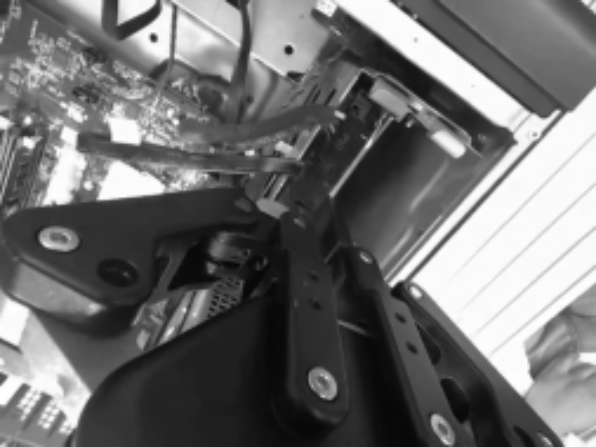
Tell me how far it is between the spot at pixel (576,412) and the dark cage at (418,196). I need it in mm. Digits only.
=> 593
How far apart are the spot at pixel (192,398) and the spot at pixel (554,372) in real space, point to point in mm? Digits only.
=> 743
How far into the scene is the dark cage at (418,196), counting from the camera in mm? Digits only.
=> 203
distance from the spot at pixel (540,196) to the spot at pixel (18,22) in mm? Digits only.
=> 443
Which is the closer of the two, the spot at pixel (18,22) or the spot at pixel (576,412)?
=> spot at pixel (18,22)
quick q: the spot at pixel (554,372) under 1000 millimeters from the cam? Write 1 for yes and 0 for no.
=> 1
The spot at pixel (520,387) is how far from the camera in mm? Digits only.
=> 598
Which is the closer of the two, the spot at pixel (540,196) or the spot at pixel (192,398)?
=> spot at pixel (192,398)
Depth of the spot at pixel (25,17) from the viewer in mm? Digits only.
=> 254
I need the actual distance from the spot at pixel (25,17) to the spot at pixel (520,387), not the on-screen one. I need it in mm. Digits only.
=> 773
